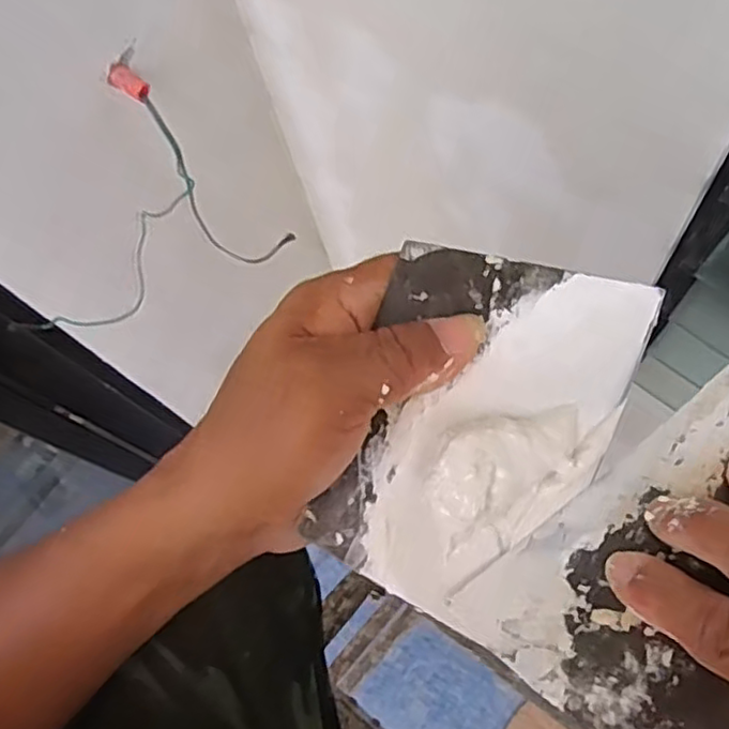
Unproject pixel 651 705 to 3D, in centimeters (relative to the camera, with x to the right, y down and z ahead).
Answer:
(9.2, 11.0, 20.6)

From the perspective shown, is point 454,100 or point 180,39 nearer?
point 454,100

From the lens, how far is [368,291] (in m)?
0.260

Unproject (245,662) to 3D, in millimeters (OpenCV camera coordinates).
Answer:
(-53, 140, 328)

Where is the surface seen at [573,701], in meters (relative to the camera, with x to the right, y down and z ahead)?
(0.069, 0.111, 0.214)

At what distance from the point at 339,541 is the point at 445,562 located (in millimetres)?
39

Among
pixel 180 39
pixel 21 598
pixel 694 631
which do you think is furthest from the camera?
pixel 180 39

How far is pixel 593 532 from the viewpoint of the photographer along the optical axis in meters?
0.243

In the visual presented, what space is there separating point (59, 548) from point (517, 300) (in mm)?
190

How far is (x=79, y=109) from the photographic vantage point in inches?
31.64

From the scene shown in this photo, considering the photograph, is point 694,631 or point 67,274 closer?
point 694,631

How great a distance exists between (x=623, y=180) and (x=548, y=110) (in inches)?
3.71

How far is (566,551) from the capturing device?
24.2cm

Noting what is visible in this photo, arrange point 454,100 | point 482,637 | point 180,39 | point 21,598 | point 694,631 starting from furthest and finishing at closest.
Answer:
point 180,39
point 454,100
point 21,598
point 482,637
point 694,631

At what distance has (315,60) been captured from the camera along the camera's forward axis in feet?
2.815

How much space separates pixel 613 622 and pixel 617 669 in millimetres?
16

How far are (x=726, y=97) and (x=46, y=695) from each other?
0.513 metres

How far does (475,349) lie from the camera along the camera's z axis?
25.3 cm

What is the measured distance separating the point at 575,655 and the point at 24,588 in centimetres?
20.3

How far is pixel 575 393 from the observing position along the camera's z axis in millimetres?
253

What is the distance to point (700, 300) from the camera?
2.614 ft

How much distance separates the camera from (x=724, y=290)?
30.65 inches
